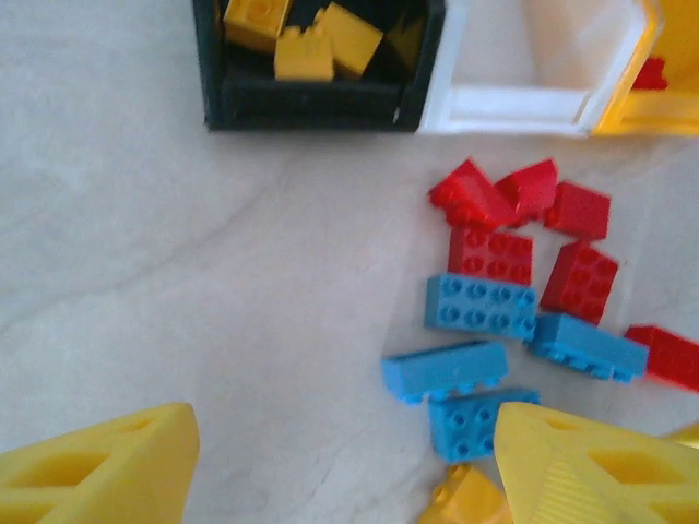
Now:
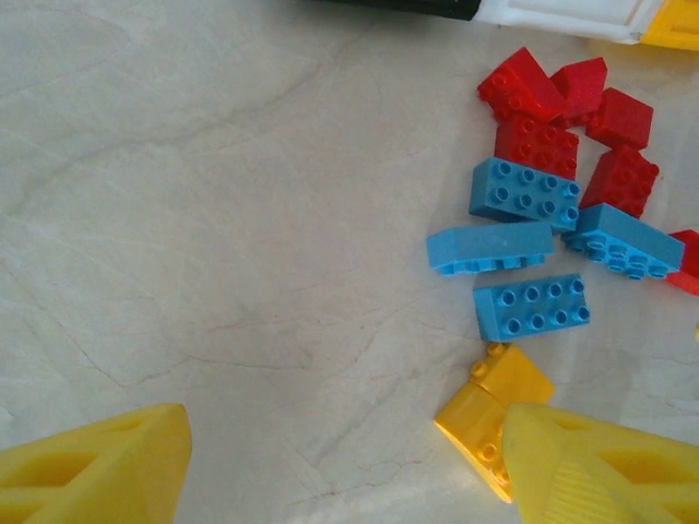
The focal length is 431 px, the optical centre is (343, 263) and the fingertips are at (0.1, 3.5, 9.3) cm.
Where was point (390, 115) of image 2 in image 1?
[338, 233]
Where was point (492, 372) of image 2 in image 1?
[453, 498]
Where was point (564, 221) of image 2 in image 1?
[521, 332]
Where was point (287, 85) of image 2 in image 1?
[229, 215]
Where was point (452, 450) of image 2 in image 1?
out of view
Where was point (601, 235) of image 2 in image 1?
[559, 347]
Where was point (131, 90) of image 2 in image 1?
[70, 239]
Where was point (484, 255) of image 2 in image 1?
[435, 387]
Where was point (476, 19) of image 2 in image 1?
[419, 132]
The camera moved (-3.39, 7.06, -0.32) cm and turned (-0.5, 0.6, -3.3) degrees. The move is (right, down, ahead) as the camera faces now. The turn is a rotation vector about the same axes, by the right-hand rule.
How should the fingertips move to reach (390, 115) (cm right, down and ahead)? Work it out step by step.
Same point in image 1: (338, 233)
Lens distortion: small
Corrected for the turn = (338, 233) rotated by (0.5, -0.6, 3.3) degrees = (335, 229)
Disparity in y = 229 − 115 = 114 px
Pixels from centre = 229 − 263 = -34 px
Depth = (focal length × move down − pixels from centre × move ahead) ÷ disparity = (431 × 7.06 − (-34) × (-0.32)) ÷ 114 = (3042.86 − 10.88) ÷ 114 = 3031.98 ÷ 114 = 26.6 cm
Right of the camera = (x − centre x) × depth ÷ focal length = (390 − 343) × 26.6 ÷ 431 = 2.9 cm
Down from the camera = (y − centre y) × depth ÷ focal length = (115 − 263) × 26.6 ÷ 431 = -9.1 cm
Offset = (right, down, depth) − fingertips = (2.9, -9.1, 26.6) − (0.1, 3.5, 9.3) = (2.8, -12.6, 17.3) cm
Between the fingers? no
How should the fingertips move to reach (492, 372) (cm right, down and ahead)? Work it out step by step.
Same point in image 1: (453, 498)
Lens distortion: small
Corrected for the turn = (453, 498) rotated by (0.5, -0.6, 3.3) degrees = (434, 498)
Disparity in y = 498 − 372 = 126 px
Pixels from centre = 498 − 263 = 235 px
Depth = (focal length × move down − pixels from centre × move ahead) ÷ disparity = (431 × 7.06 − 235 × (-0.32)) ÷ 126 = (3042.86 − (-75.2)) ÷ 126 = 3118.06 ÷ 126 = 24.7 cm
Right of the camera = (x − centre x) × depth ÷ focal length = (492 − 343) × 24.7 ÷ 431 = 8.5 cm
Down from the camera = (y − centre y) × depth ÷ focal length = (372 − 263) × 24.7 ÷ 431 = 6.2 cm
Offset = (right, down, depth) − fingertips = (8.5, 6.2, 24.7) − (0.1, 3.5, 9.3) = (8.4, 2.7, 15.4) cm
Between the fingers? no
